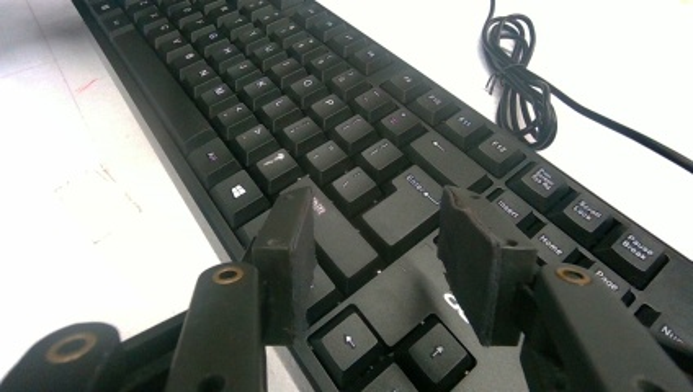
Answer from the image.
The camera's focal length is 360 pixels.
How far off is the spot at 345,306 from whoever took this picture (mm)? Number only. 119
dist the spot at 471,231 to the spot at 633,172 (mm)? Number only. 145
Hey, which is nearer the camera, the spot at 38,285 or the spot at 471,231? spot at 471,231
